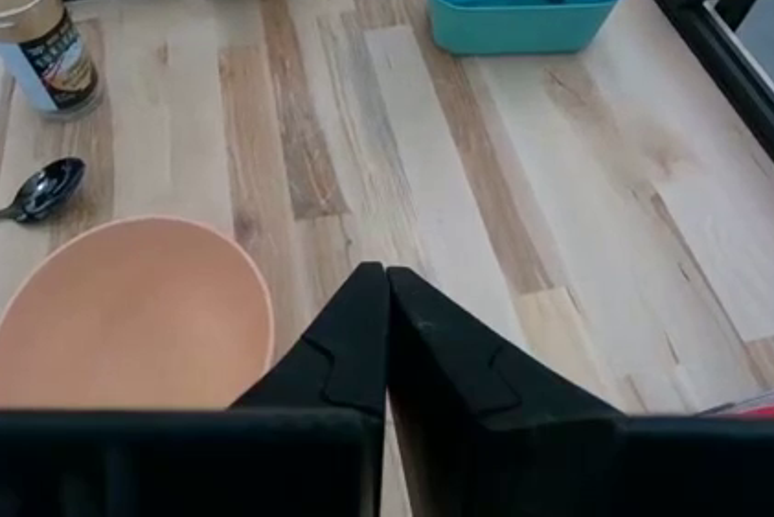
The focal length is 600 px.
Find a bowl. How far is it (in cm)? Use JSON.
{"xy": [136, 321], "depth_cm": 37.3}
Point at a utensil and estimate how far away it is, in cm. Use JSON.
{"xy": [43, 194], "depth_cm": 42.8}
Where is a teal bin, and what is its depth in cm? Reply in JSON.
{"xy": [500, 13], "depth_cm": 46.6}
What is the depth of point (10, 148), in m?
0.477
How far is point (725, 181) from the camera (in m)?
0.436
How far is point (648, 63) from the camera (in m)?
0.502
